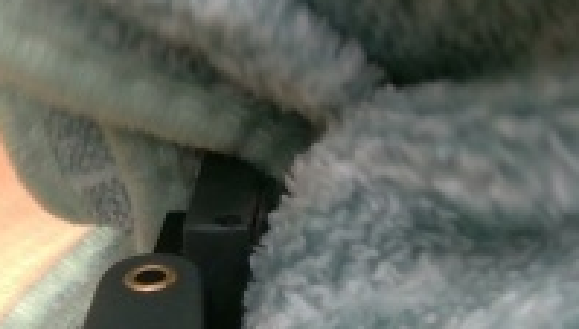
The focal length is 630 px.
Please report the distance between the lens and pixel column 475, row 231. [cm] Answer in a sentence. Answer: Pixel column 475, row 231 appears at a camera distance of 6.4 cm.
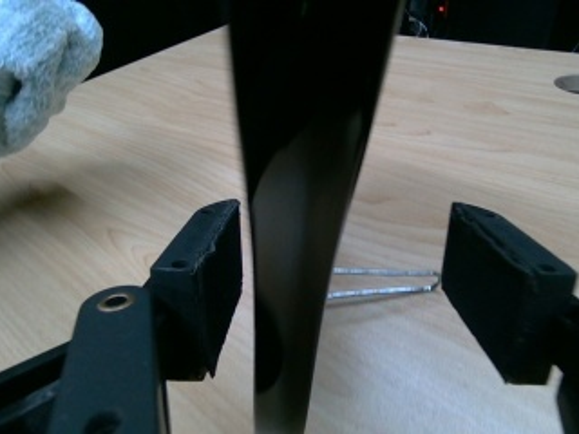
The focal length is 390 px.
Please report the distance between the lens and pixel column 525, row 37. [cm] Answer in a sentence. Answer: Pixel column 525, row 37 appears at a camera distance of 139.9 cm.
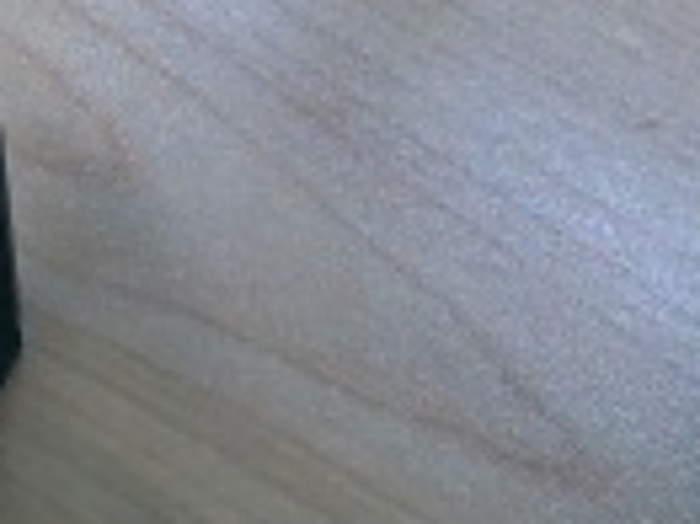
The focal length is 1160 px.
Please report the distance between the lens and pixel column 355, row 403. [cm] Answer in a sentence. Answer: Pixel column 355, row 403 appears at a camera distance of 10.2 cm.
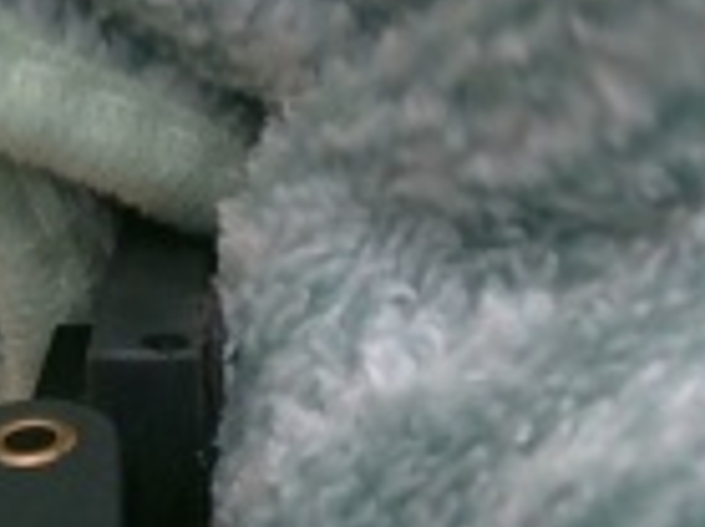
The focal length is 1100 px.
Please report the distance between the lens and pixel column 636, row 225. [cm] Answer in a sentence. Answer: Pixel column 636, row 225 appears at a camera distance of 6.9 cm.
